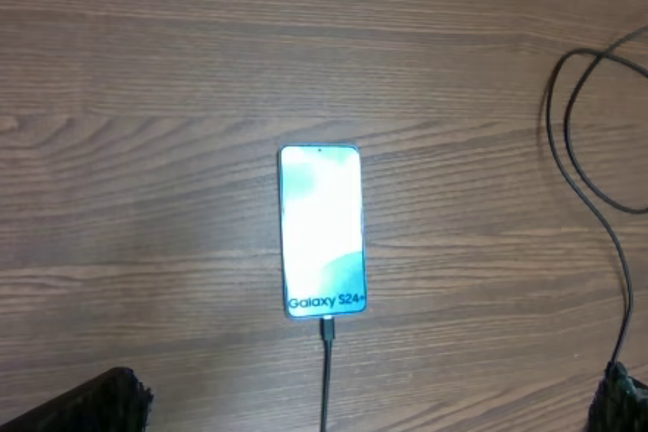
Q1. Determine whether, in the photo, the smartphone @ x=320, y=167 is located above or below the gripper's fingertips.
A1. Above.

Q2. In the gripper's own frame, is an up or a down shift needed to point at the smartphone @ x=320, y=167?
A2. Down.

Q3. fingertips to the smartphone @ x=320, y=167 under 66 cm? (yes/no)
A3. Yes.

